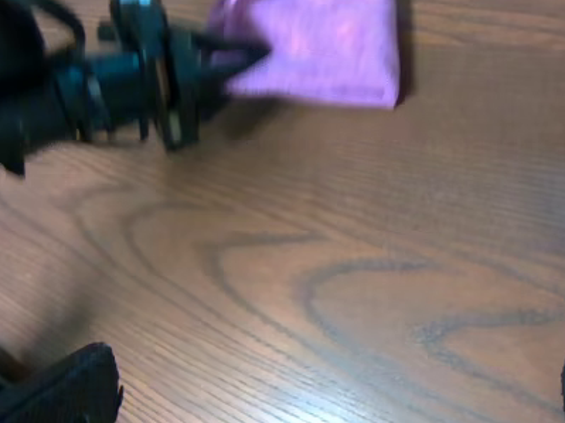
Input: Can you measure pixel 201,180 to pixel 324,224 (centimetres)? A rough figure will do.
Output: 14 cm
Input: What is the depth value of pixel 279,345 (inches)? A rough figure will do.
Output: 13 in
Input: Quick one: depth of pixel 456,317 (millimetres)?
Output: 282 mm
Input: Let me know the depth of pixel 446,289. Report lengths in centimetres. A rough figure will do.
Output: 29 cm
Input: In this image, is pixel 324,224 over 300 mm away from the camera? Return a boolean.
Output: true
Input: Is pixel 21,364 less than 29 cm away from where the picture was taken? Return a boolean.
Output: false
